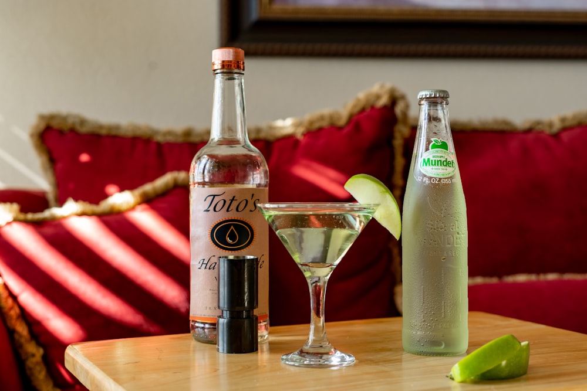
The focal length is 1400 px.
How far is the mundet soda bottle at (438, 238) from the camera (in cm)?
130.9
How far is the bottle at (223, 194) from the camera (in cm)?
139.0
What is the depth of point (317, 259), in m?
1.28
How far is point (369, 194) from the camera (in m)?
1.33
